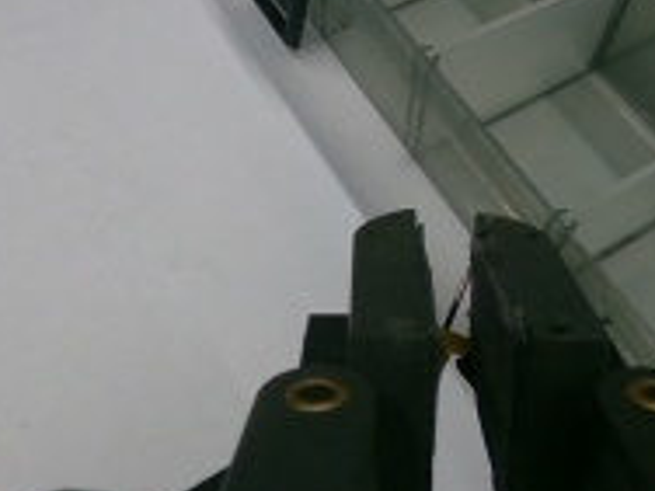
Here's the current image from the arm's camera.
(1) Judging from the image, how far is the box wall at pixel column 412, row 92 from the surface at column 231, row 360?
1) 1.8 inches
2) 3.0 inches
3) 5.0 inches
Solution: 2) 3.0 inches
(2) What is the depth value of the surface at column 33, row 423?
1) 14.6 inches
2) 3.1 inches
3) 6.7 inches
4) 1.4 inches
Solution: 3) 6.7 inches
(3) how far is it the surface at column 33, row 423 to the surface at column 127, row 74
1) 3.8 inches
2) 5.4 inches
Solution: 1) 3.8 inches
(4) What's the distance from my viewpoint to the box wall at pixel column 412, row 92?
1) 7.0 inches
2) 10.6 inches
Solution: 1) 7.0 inches
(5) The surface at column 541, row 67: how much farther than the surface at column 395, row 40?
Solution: 1.0 inches
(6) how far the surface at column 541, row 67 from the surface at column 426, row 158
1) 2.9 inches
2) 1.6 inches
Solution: 2) 1.6 inches
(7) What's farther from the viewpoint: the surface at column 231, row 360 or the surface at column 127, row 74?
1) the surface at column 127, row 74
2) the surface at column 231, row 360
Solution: 1) the surface at column 127, row 74
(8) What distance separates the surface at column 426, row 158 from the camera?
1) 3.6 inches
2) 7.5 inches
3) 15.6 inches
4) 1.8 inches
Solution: 2) 7.5 inches
